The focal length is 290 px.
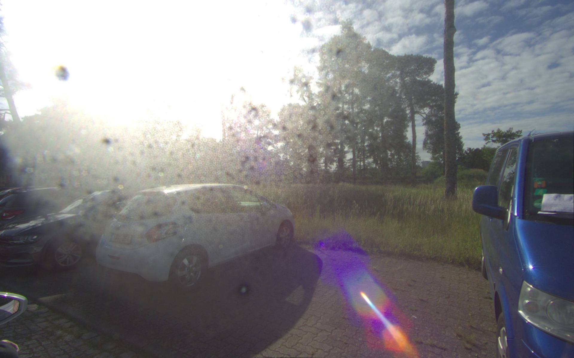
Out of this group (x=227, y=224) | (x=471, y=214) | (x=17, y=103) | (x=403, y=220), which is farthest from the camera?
(x=17, y=103)

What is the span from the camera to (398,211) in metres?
9.26

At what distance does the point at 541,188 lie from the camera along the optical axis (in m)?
2.11

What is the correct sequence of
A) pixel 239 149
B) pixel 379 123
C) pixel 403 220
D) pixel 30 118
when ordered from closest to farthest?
pixel 403 220 < pixel 30 118 < pixel 379 123 < pixel 239 149

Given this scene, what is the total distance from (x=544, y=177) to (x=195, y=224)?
395 cm

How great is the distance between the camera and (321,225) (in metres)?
7.40

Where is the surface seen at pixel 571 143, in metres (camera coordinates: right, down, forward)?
(2.14, -0.30, 2.22)

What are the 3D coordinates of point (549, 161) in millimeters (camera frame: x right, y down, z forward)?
(2499, -212, 2799)

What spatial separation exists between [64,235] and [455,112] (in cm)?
1458

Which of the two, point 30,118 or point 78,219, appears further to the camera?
point 30,118

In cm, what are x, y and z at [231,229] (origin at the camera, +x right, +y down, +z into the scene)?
(-93, 72, 486)

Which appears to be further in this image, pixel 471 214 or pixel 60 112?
pixel 60 112

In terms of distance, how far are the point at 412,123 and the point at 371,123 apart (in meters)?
6.29

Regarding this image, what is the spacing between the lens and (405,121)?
40716mm

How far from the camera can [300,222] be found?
789 centimetres

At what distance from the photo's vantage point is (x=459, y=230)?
604 centimetres

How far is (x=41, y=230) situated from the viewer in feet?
16.7

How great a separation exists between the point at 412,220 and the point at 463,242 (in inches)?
67.5

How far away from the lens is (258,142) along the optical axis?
5774 centimetres

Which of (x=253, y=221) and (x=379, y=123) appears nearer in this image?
(x=253, y=221)

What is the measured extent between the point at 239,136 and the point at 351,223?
58.7 meters

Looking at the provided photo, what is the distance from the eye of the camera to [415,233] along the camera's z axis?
21.9ft

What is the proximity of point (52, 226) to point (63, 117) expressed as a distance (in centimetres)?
1757
